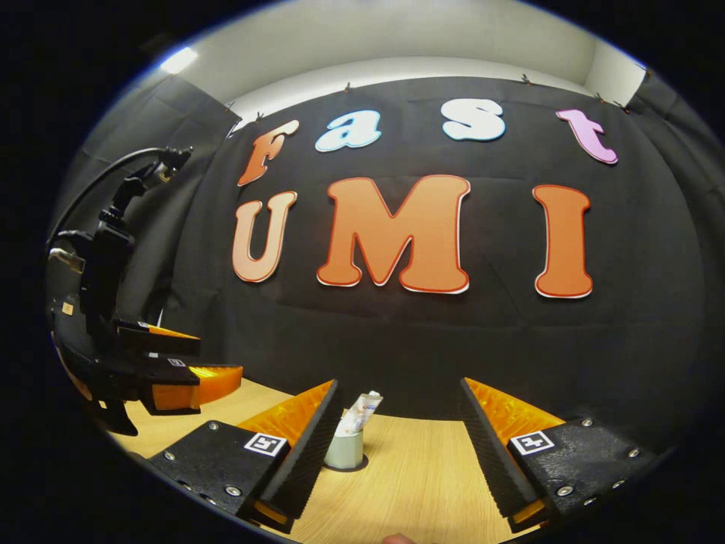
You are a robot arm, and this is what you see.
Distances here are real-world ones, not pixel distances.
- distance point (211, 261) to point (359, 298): 65.3 centimetres.
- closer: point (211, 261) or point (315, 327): Point (315, 327).
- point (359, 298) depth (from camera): 54.2 centimetres.
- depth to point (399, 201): 52.9 centimetres.
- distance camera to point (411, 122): 57.0 centimetres.
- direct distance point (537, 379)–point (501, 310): 21.2 centimetres.
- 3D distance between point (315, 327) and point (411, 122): 69.6 centimetres.
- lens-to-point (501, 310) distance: 42.1 centimetres.
